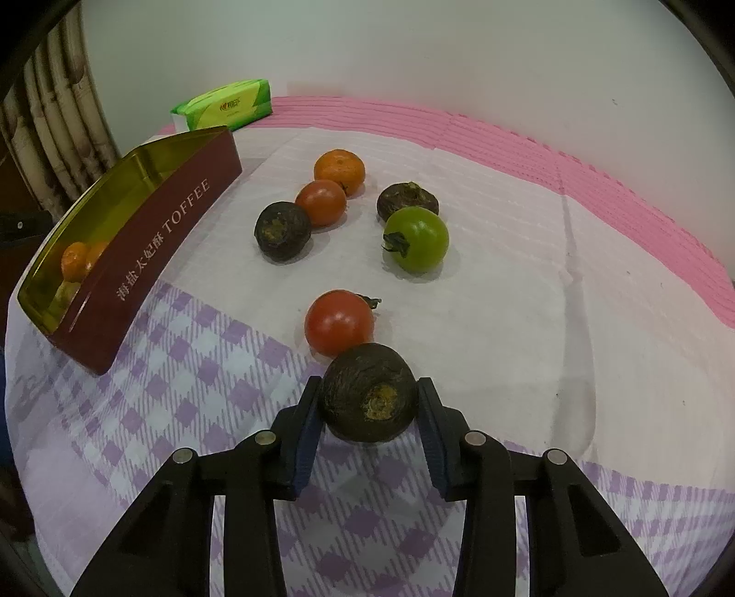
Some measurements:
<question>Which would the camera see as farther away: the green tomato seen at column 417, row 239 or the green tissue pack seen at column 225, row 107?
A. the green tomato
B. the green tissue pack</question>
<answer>B.</answer>
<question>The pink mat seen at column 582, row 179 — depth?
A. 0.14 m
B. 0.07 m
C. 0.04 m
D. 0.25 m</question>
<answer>D.</answer>
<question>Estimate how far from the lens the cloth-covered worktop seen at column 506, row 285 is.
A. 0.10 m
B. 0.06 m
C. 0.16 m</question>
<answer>C.</answer>
